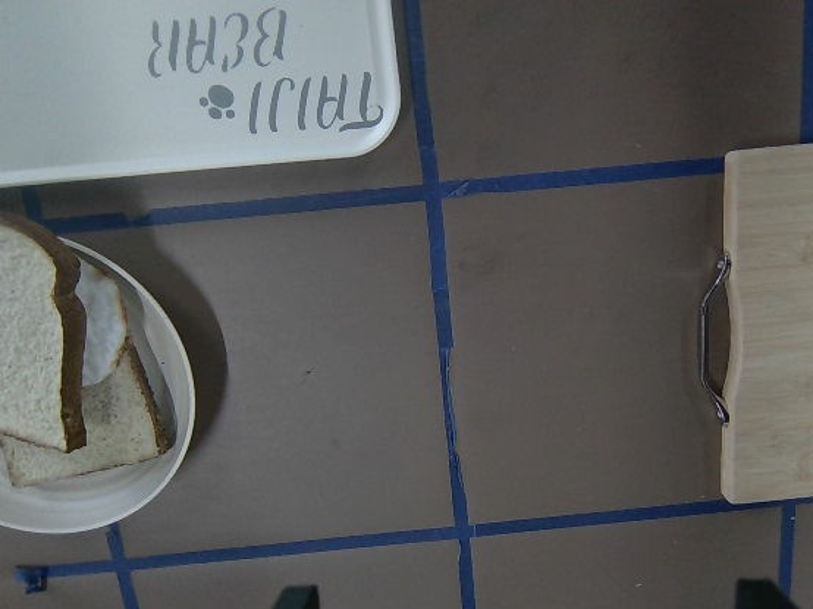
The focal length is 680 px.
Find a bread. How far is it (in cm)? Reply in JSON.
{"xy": [40, 307], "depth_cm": 38.0}
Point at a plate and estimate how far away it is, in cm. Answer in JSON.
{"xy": [96, 499], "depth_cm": 45.5}
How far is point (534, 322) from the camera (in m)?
0.45
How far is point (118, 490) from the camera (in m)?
0.45
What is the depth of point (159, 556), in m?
0.48
